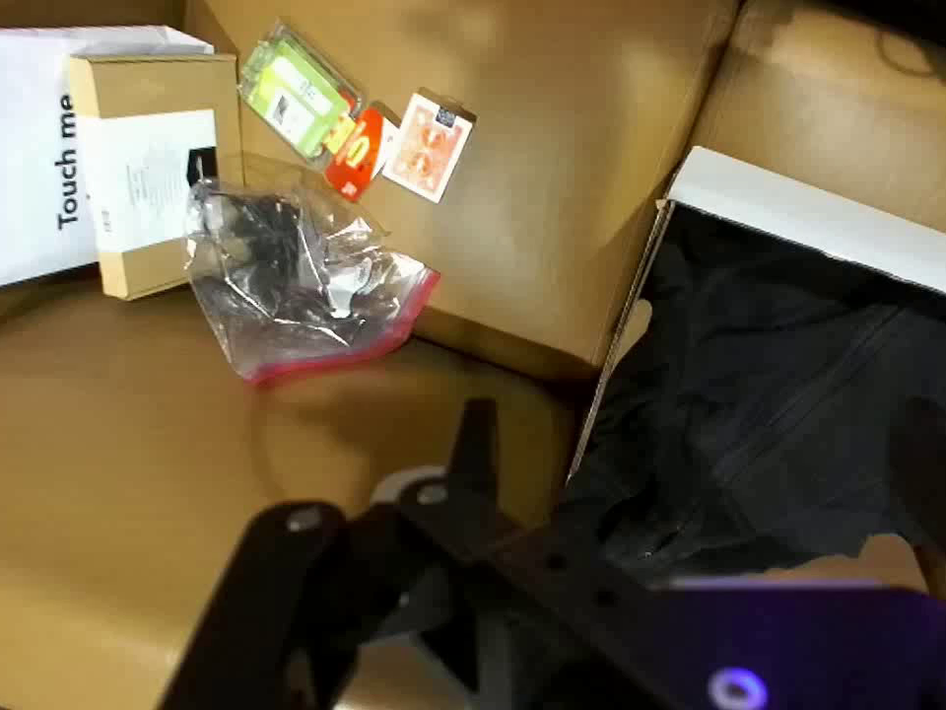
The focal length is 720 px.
width check, the green packet at x=294, y=90 vs 20 centimetres: is it wider
Format: JSON
=> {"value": false}
What is the distance between the camera and the brown box at x=158, y=92 (centimetres)? Format: JSON
=> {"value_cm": 71}
What's the camera depth reading for the green packet at x=294, y=90 (centimetres)? Format: JSON
=> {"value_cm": 78}
